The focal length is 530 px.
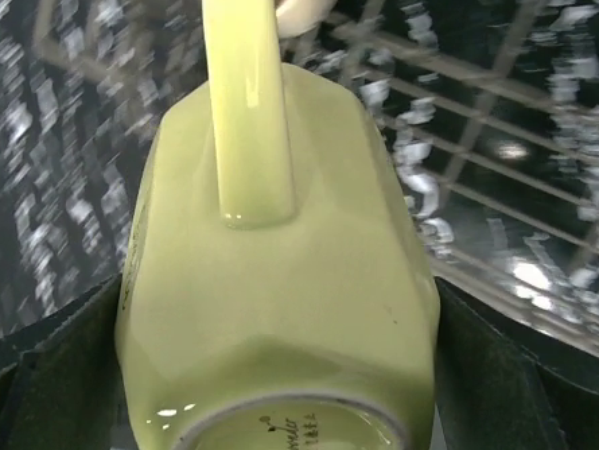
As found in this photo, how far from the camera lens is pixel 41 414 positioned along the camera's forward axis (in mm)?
90

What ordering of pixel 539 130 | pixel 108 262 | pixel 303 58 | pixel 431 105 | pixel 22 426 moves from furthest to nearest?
pixel 108 262 > pixel 303 58 > pixel 431 105 > pixel 539 130 > pixel 22 426

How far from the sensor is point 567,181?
405mm

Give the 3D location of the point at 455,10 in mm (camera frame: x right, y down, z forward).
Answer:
(124, -171, 420)

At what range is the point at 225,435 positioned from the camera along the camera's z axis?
0.10m

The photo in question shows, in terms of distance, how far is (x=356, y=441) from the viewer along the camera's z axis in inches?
3.93

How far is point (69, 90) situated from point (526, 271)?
509mm

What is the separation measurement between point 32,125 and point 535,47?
0.54 meters

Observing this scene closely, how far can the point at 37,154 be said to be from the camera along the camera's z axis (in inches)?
24.41

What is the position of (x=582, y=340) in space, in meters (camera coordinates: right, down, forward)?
(0.221, 0.090, 0.417)

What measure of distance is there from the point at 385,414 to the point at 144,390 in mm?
42

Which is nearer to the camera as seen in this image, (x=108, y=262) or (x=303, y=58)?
(x=303, y=58)

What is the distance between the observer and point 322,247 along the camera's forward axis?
0.322 feet

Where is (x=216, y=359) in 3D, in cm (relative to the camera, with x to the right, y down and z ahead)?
(-1.4, 2.2, 8.7)

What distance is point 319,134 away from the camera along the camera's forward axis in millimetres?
126

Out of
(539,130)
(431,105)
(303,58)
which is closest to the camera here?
(539,130)

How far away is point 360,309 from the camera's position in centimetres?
9.4

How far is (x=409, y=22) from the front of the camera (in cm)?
43.4

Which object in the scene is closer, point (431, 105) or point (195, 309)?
point (195, 309)

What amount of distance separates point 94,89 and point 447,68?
37.5 cm

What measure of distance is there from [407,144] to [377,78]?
0.06 m

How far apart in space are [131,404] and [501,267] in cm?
39.0

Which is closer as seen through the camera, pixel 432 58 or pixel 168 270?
pixel 168 270
